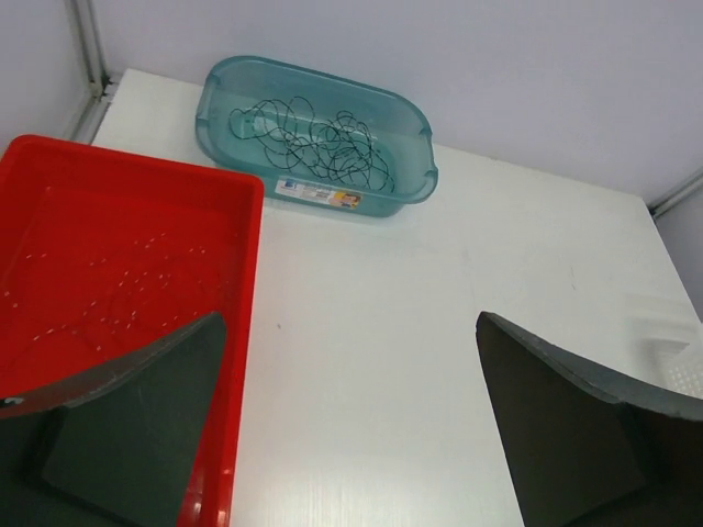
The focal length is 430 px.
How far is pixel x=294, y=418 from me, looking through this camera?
50.8 centimetres.
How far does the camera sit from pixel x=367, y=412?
53.8 centimetres.
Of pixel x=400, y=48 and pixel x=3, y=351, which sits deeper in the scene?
Pixel x=400, y=48.
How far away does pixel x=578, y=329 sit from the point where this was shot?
71.8 centimetres.
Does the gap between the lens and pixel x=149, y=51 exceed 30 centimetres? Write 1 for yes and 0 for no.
1
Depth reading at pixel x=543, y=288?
74.2 centimetres.
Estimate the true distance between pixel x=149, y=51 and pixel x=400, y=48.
40.8 centimetres.
